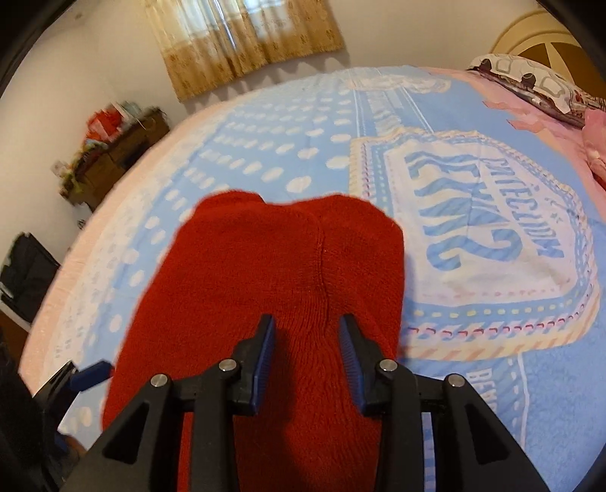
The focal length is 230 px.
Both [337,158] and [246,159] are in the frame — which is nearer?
[337,158]

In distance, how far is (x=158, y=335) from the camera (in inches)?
5.06

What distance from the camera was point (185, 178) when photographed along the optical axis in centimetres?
40.4

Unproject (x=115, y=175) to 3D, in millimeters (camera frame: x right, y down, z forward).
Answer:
(-1518, -687, 1299)

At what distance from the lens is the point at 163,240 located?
0.288 meters

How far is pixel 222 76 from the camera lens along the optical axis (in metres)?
1.404

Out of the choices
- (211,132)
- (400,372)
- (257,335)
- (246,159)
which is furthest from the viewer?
(211,132)

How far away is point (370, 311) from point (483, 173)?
0.752ft

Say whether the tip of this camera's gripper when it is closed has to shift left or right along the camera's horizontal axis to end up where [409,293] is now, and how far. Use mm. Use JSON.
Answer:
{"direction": "right", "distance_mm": 74}

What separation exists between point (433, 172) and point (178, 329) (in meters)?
0.280

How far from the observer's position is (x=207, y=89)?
1.507 meters

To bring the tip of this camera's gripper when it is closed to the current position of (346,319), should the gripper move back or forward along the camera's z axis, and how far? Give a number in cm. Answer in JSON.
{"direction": "back", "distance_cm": 3.1}

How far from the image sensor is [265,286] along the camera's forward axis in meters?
0.136

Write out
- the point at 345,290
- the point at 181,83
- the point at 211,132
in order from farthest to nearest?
the point at 181,83 > the point at 211,132 > the point at 345,290

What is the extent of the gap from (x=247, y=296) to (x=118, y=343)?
0.701 feet

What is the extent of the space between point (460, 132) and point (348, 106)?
0.789 feet

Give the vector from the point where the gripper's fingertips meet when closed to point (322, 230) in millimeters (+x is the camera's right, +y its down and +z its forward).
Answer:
(10, -56, 18)

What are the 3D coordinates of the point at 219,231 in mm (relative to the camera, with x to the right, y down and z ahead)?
(-68, -23, 175)

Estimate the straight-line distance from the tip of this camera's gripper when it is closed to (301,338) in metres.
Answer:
0.018

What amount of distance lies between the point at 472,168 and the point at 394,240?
18.4 centimetres

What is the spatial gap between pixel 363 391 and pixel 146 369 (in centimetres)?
13.9

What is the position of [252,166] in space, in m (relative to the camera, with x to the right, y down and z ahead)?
(-0.082, -0.145, 0.331)

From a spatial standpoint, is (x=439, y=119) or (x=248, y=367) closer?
(x=248, y=367)

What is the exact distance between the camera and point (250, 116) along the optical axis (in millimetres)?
542

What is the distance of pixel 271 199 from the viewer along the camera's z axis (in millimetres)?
258

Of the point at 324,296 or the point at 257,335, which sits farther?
the point at 324,296

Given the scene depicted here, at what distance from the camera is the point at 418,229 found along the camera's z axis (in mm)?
182
